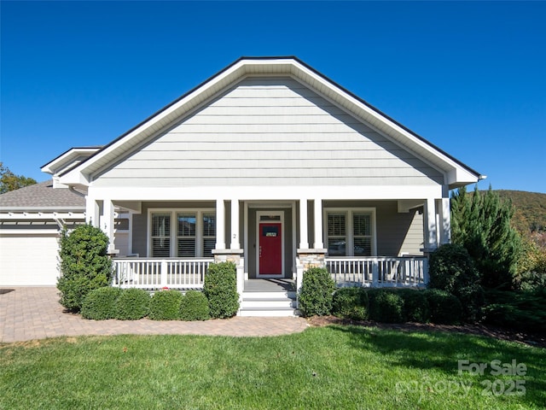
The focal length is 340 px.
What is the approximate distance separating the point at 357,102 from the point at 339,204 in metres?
4.02

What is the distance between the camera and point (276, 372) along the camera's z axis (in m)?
4.94

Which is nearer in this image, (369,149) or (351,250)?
(369,149)

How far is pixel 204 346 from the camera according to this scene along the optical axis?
619 cm

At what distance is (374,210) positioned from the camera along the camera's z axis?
1227 cm

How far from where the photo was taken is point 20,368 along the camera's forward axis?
5.14m

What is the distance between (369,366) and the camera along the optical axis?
16.7ft

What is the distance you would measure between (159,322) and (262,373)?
4.24 metres

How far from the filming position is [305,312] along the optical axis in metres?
8.61

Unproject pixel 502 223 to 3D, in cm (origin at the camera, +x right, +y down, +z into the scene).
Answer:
(886, 71, 1298)

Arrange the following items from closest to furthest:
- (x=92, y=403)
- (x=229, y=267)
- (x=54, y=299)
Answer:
(x=92, y=403), (x=229, y=267), (x=54, y=299)

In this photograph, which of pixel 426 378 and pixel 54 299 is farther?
pixel 54 299

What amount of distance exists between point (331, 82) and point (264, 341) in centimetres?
690

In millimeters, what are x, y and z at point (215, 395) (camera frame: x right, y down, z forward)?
(-723, 2395, 4230)

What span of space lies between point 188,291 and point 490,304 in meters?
7.51

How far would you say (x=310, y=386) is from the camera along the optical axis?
4445 mm

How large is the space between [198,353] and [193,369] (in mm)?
694

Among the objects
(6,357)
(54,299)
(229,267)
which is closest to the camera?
(6,357)

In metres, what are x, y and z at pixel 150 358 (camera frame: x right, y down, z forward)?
(-2.02, 2.53, 5.55)

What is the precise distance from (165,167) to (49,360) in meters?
5.54

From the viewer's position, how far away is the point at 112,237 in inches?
383

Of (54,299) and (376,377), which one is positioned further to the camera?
(54,299)

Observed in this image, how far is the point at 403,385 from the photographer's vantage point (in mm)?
4418
